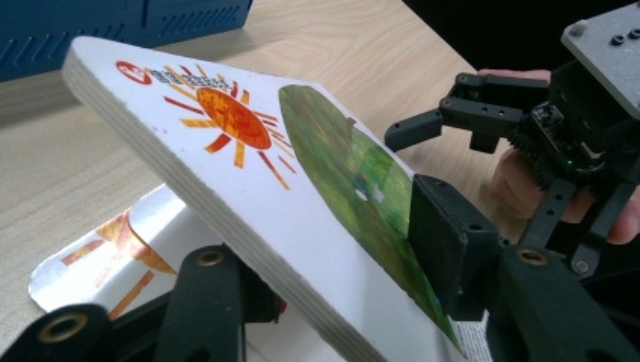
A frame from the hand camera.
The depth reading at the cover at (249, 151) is seventy-six millimetres.
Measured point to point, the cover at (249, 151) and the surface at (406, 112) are two hundred forty-five millimetres apart.
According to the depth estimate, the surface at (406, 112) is two hundred ninety-five millimetres from the camera.
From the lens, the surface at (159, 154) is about fifty-eight millimetres away.
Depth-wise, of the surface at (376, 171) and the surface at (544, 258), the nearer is the surface at (544, 258).
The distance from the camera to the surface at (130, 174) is one hundred forty-five millimetres.
